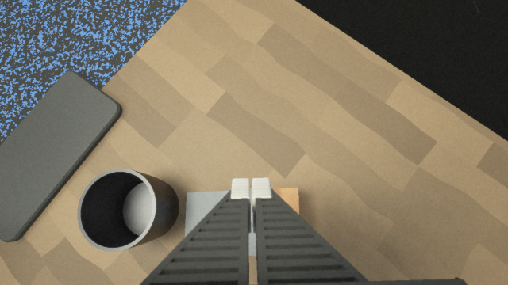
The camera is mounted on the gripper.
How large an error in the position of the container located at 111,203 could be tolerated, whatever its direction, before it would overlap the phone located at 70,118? 5.2 centimetres.
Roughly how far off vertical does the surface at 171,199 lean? 3°.
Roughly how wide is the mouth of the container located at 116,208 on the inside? 5.2 centimetres.
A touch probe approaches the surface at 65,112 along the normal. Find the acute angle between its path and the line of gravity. 0°.
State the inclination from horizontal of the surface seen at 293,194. 0°.
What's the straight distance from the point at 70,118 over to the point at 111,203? 9.7 centimetres.
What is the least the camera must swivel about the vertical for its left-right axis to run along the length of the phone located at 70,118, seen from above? 54°.
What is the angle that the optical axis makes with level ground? 77°.
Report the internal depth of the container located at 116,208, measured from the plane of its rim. 5.4 centimetres.
